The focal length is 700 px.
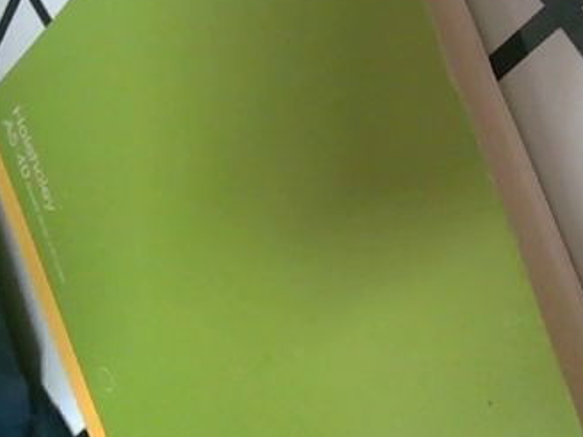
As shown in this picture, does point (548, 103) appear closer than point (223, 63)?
Yes

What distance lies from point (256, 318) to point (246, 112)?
42 millimetres

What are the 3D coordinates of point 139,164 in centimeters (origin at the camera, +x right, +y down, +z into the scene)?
(-3.3, -1.2, 16.0)

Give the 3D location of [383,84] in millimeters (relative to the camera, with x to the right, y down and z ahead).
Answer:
(15, -22, 113)

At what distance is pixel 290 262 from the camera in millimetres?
135

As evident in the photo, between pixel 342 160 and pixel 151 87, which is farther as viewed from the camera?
pixel 151 87

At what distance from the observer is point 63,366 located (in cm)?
21.4

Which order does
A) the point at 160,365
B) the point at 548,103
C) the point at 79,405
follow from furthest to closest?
the point at 79,405 → the point at 160,365 → the point at 548,103

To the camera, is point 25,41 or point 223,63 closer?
point 223,63

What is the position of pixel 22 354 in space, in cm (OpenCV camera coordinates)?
(-8.4, 4.3, 23.0)

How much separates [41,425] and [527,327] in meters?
0.174

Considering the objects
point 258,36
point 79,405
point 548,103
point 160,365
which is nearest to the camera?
point 548,103

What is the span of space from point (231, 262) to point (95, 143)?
4.9 centimetres

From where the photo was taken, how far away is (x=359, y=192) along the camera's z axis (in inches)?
4.76

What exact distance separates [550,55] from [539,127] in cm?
1.1

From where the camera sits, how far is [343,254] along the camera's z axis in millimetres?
126

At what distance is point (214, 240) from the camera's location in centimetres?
14.9

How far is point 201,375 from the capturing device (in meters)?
0.161

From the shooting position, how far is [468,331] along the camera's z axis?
112 mm

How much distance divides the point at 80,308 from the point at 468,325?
0.374 feet

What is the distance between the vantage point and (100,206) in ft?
0.570

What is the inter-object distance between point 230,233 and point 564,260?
6.8 cm

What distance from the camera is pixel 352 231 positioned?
0.124m
